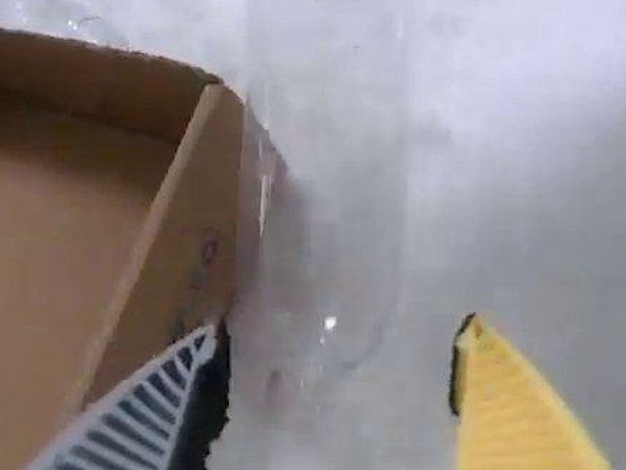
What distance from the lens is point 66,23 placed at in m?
0.24

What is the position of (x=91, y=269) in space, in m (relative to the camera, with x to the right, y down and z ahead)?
(-0.071, 0.011, 0.203)

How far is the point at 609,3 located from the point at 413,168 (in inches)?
2.89

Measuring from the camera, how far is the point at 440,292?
0.578 feet

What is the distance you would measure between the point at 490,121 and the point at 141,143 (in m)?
0.11

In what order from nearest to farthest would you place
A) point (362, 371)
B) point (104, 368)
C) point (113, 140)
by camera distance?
point (104, 368) < point (362, 371) < point (113, 140)

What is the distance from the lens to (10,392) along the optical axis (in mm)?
196

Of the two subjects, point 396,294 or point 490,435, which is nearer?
point 490,435

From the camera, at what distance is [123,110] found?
20.4 centimetres

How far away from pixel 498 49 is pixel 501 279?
70mm

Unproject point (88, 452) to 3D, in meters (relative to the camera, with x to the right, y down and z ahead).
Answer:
(-0.032, 0.031, 0.091)

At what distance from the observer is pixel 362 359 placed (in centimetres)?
17.7

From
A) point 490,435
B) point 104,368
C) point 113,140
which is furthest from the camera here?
point 113,140

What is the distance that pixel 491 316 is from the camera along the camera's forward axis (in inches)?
6.74

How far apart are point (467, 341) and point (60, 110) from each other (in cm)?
17.0

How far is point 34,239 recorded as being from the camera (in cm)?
21.1

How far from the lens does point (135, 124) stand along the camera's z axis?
211 mm

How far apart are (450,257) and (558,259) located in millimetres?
27

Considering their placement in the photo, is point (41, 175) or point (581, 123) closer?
point (581, 123)

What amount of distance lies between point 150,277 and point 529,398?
86mm

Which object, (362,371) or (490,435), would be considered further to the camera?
(362,371)

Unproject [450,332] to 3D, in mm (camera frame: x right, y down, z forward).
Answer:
(36, 26, 172)

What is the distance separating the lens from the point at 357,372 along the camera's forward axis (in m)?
0.18
